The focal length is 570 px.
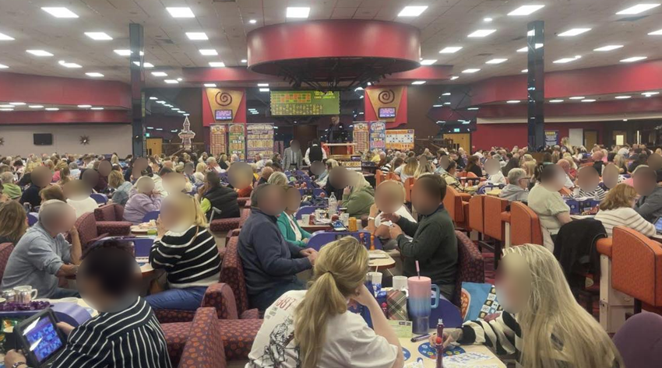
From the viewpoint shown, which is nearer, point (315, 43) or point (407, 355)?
point (407, 355)

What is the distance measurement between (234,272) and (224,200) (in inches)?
139

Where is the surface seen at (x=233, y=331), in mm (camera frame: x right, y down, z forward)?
(-459, 695, 2680)

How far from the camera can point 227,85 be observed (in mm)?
19875

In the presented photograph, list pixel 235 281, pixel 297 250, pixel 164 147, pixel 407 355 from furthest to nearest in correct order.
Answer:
pixel 164 147 > pixel 297 250 > pixel 235 281 > pixel 407 355

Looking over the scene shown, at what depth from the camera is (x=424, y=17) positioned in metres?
11.5

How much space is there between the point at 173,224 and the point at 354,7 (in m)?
7.93

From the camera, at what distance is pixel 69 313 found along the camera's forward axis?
2494 millimetres

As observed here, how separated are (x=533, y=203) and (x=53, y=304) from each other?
14.7 ft

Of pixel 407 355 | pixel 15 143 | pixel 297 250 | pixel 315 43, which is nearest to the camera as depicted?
pixel 407 355

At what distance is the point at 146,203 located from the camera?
659 cm

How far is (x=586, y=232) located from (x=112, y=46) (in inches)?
494

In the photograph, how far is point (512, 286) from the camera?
1.83m

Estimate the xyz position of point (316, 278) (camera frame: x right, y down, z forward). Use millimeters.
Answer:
(-48, 313, 1898)

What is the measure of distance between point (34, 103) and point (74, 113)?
6.30 metres

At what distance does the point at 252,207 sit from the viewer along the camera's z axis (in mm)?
3676

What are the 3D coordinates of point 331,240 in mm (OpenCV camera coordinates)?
(3, 434, 4418)

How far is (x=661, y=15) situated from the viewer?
11695 millimetres

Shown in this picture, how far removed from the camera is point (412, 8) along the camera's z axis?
10.8 m

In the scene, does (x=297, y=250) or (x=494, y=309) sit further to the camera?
(x=297, y=250)

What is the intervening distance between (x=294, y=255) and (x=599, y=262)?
7.92ft

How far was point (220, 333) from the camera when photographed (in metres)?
2.45

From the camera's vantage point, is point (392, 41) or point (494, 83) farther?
point (494, 83)
